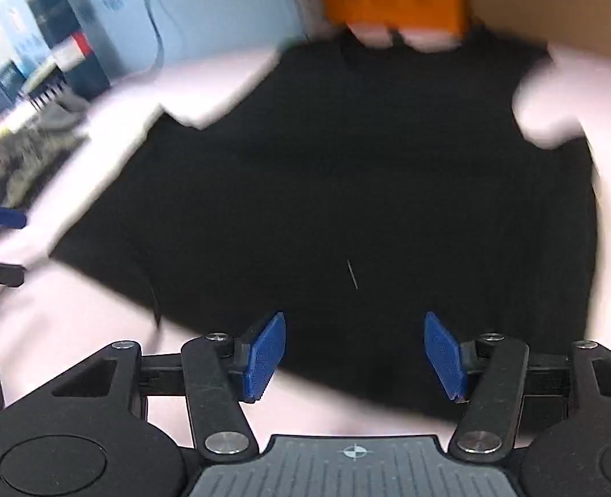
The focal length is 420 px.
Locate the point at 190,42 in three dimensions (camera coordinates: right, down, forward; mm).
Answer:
(-175, -294, 553)

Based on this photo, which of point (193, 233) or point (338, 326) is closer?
point (338, 326)

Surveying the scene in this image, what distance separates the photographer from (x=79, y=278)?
311 millimetres

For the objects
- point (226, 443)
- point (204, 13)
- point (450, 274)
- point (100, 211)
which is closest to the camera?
point (226, 443)

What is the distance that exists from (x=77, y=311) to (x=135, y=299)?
0.059 meters

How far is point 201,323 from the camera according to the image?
243mm

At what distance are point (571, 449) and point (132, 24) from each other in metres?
0.700

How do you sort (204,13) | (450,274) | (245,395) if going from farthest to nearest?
1. (204,13)
2. (450,274)
3. (245,395)

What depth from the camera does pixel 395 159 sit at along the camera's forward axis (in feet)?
0.900

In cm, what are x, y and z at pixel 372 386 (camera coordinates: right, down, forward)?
(3.0, 6.4, 18.6)

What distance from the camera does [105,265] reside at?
0.309m

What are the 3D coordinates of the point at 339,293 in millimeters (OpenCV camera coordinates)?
(18, 24, 223)

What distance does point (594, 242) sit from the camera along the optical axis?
185 mm

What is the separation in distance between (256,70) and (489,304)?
398 millimetres

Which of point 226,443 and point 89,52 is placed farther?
point 89,52

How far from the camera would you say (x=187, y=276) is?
10.68 inches

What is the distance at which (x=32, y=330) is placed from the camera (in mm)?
290

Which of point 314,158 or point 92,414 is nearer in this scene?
point 92,414

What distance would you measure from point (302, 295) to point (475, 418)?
0.565 ft

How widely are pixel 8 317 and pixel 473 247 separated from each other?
37.6 cm

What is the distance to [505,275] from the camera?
19.3cm

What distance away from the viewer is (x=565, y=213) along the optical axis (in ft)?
0.658

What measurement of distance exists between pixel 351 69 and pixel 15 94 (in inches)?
38.52
